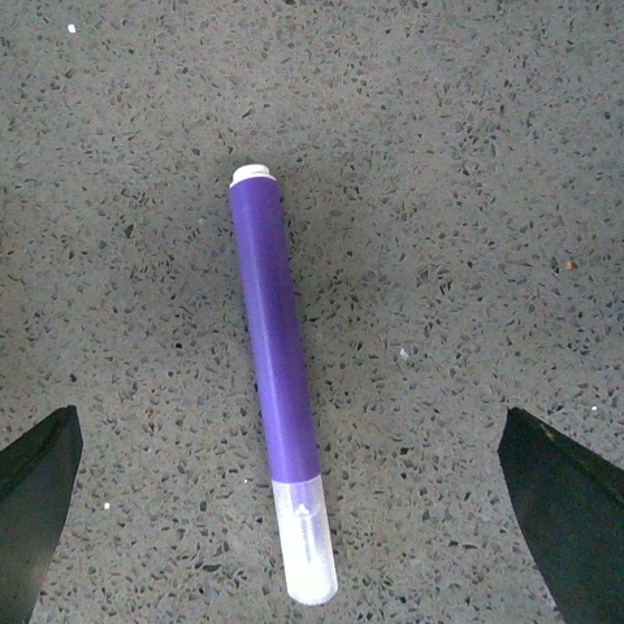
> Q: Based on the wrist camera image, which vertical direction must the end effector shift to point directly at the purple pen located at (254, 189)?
Up
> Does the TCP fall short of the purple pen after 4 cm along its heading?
Yes
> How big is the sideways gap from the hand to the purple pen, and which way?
Left 0.4 cm
